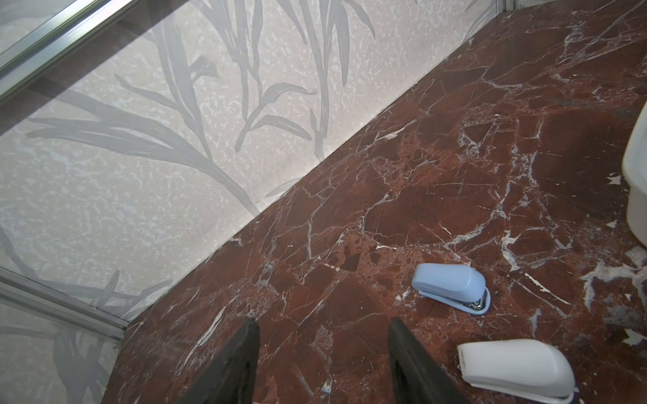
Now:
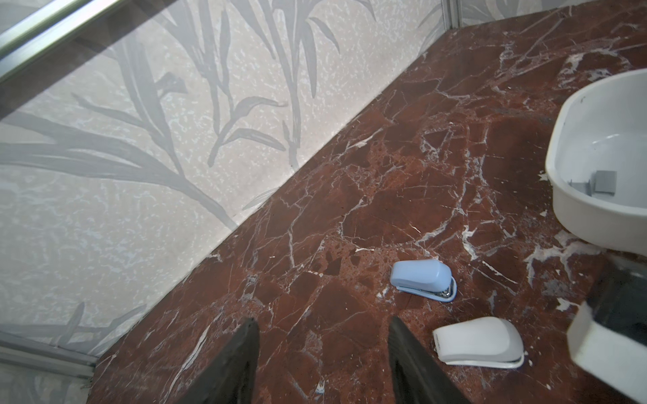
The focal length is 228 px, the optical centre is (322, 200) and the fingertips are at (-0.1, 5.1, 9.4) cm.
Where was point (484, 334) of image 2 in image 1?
[522, 359]
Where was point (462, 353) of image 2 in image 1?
[492, 377]
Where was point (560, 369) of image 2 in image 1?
out of view
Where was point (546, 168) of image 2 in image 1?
[624, 169]
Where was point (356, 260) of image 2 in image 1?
[376, 258]
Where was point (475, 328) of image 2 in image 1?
[512, 350]
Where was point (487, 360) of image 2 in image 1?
[524, 390]
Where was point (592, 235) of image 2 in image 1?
out of view
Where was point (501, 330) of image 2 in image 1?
[546, 357]
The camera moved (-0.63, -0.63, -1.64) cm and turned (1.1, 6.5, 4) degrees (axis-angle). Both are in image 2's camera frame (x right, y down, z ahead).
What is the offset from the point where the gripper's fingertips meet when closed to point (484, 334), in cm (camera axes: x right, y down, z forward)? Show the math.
Match in image 1: (522, 359)
Lens distortion: small
Corrected for the turn = (522, 359) rotated by (-1.1, -6.5, -4) degrees = (492, 339)
Disparity in x = 492 - 484 = 8 px, too small to triangulate
Depth ~ 17.3 cm
Right of the camera ~ 12.4 cm
Down from the camera ~ 9.6 cm
From the fingertips = (right, down, depth) - fingertips = (12.4, 9.6, 17.3) - (-0.1, 5.1, 9.4) = (12.5, 4.5, 7.9) cm
Would the fingertips close on that exact spot? no
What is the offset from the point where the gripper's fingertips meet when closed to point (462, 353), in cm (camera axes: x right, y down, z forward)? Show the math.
Match in image 1: (492, 377)
Lens distortion: small
Corrected for the turn = (492, 377) rotated by (-1.1, -6.5, -4) degrees = (468, 360)
Disparity in y = 360 - 353 = 7 px, too small to triangulate
Depth ~ 17.8 cm
Right of the camera ~ 11.0 cm
Down from the camera ~ 11.2 cm
From the fingertips = (right, down, depth) - fingertips = (11.0, 11.2, 17.8) - (-0.1, 5.1, 9.4) = (11.1, 6.1, 8.4) cm
Would the fingertips close on that exact spot? no
